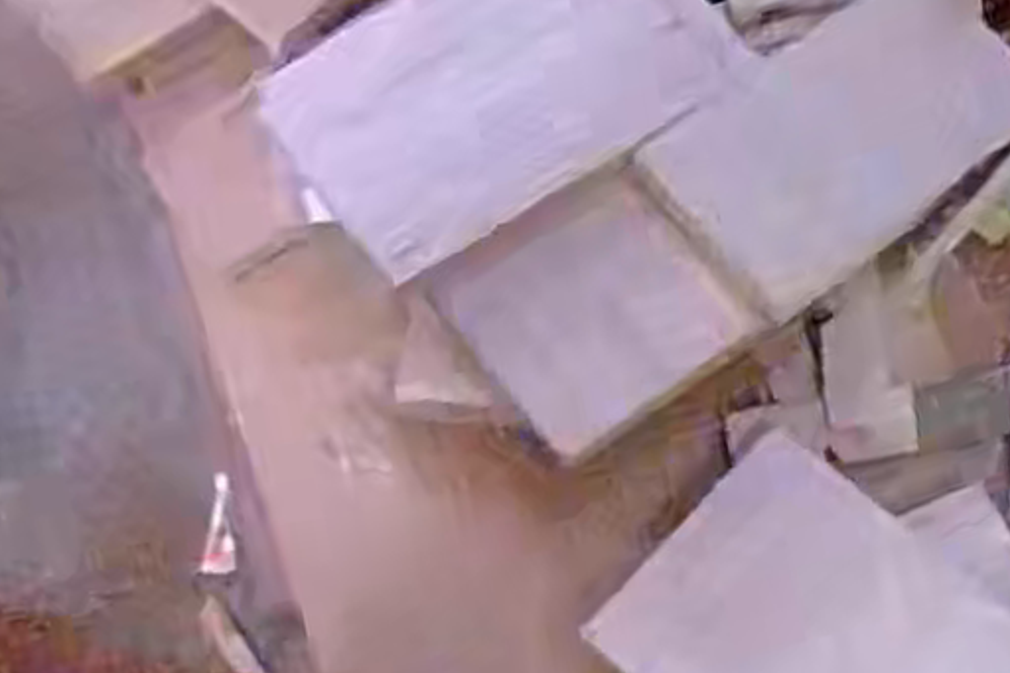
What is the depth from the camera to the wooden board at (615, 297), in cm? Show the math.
Edges: (489, 383), (692, 242)
Real span parallel to the image plane: about 11.5 cm
Span in the image = sqrt((692 - 489)^2 + (383 - 242)^2) = 247 px
Focal length: about 1430 px
Distance from the camera = focal length * real span / span in the image = 1430 * 11.5 / 247 = 66.6 cm
